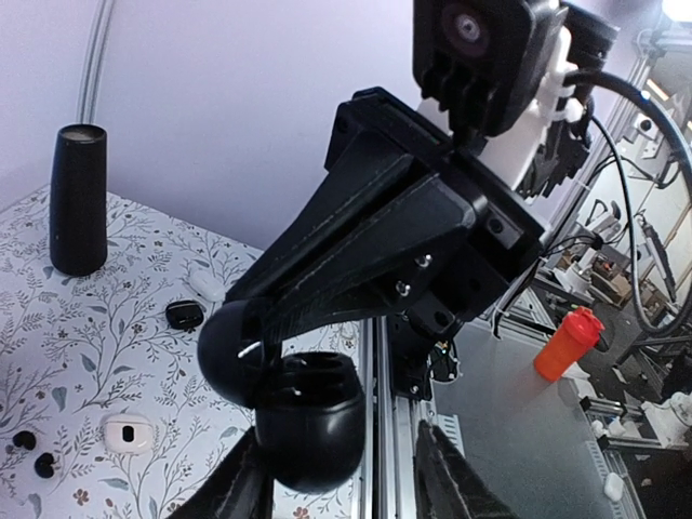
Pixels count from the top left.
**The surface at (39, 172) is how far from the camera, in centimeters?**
55.6 centimeters

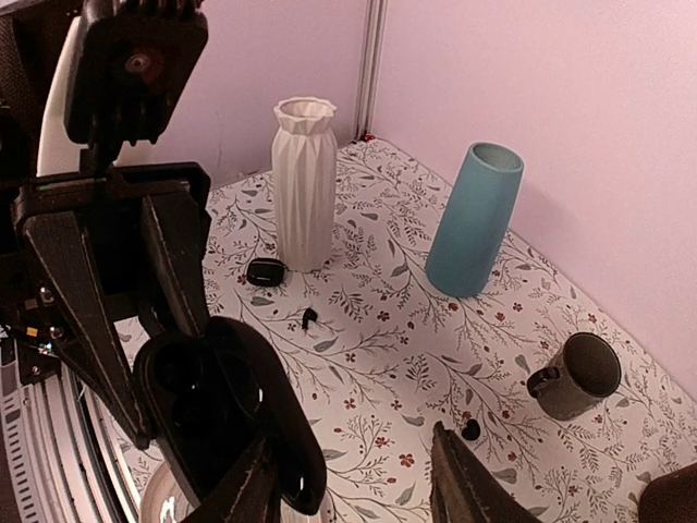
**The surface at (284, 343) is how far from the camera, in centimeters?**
45.9 centimeters

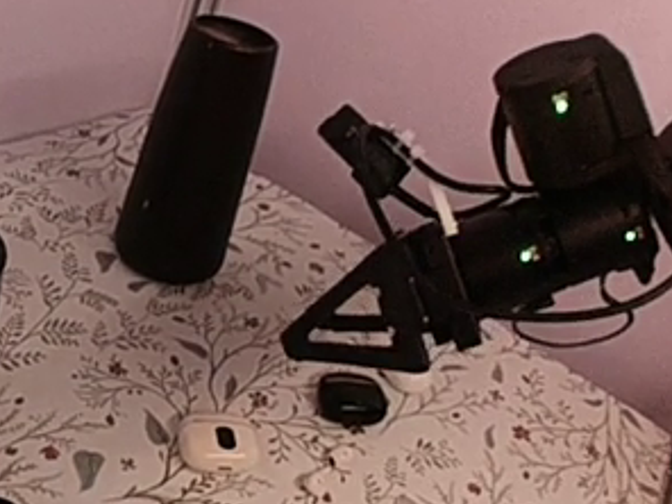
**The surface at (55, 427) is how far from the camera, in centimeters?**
46.3 centimeters

